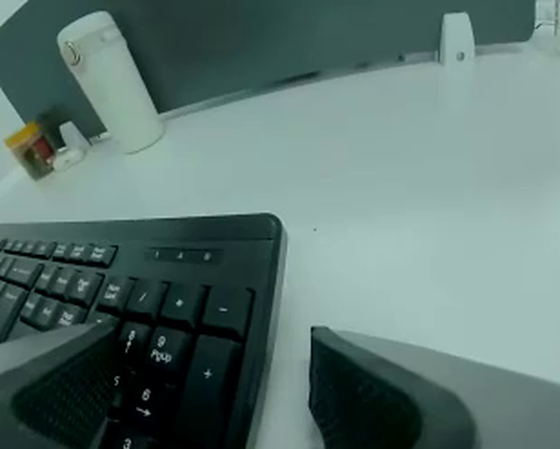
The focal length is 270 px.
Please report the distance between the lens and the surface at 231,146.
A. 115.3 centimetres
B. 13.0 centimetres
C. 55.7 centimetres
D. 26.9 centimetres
D.
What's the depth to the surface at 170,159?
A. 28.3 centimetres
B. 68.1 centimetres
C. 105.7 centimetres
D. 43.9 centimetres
A.
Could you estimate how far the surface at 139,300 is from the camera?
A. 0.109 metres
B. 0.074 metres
A.
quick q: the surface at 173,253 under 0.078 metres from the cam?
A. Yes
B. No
B.
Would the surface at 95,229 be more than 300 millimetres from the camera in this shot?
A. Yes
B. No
B.
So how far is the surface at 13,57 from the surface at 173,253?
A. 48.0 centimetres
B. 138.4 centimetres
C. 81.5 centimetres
A.
